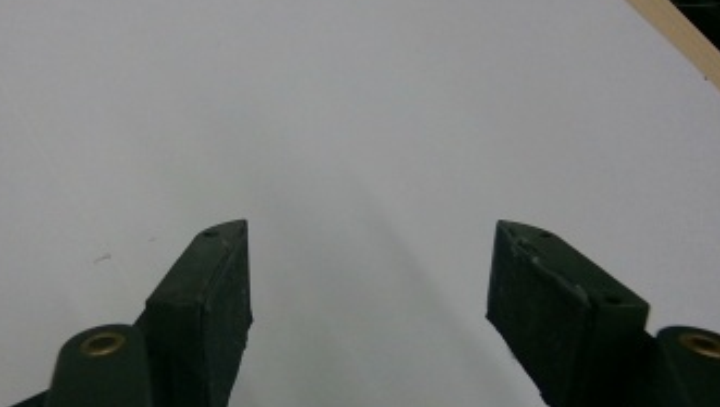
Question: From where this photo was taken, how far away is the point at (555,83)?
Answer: In this image, the depth of the point at (555,83) is roughly 29.4 centimetres.

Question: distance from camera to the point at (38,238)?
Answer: Seen from the camera, the point at (38,238) lies at a depth of 16.7 centimetres.

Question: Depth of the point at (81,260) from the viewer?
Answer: From where the picture was taken, the point at (81,260) is about 16.9 centimetres away.

